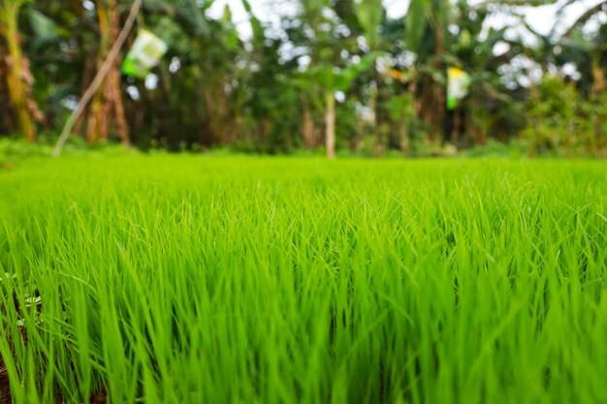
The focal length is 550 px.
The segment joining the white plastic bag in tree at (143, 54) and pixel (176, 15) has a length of 205 centimetres.
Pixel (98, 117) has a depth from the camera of 594 centimetres.
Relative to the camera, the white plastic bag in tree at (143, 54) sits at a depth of 474 centimetres.
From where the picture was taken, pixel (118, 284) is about 161 centimetres away.
